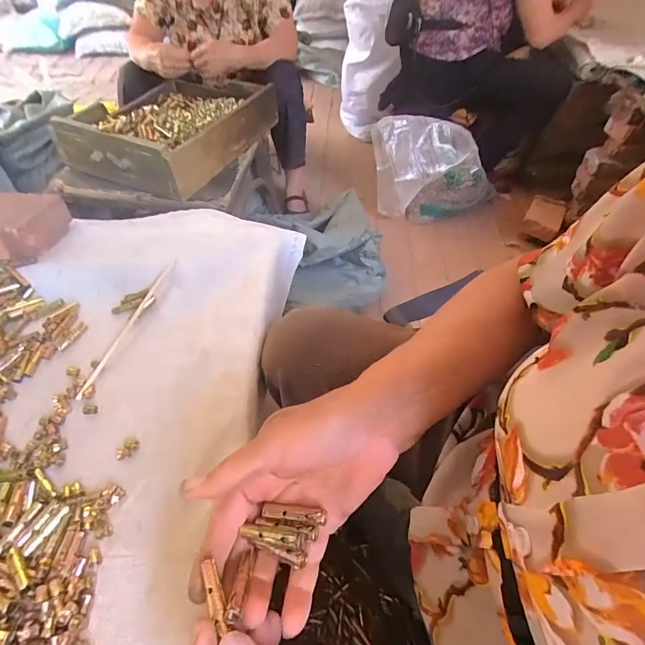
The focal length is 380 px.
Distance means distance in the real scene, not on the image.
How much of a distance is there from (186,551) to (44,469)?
0.161 meters

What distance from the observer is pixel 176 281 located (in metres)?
0.469

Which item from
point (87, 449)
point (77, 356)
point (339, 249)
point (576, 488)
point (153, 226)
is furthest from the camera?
point (339, 249)

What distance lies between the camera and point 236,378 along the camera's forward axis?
379 mm

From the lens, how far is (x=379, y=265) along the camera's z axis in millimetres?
1138

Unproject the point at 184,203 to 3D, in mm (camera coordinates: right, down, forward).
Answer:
(-305, -265, 835)

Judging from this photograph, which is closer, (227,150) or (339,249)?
(227,150)

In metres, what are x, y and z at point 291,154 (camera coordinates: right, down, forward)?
(-0.107, -0.578, 1.292)

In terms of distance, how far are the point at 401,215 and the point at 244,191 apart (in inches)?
23.78

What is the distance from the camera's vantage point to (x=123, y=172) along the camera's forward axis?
2.744ft

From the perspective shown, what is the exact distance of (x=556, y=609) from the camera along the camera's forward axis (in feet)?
0.563

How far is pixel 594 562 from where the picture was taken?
15.6 centimetres

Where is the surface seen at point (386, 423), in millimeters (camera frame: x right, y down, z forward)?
(41, 65, 244)

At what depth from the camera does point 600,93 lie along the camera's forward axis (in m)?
1.217

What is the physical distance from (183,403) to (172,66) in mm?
1026

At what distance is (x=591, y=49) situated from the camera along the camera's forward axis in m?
1.232

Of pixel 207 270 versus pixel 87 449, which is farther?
pixel 207 270

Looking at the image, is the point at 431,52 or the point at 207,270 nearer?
the point at 207,270

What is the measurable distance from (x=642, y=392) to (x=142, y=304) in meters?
0.471

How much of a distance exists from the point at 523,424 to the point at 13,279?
1.924ft

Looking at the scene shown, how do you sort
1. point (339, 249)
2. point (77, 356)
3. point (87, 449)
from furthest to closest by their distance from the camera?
1. point (339, 249)
2. point (77, 356)
3. point (87, 449)

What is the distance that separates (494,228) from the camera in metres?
1.425

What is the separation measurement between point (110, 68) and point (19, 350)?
2.366 meters
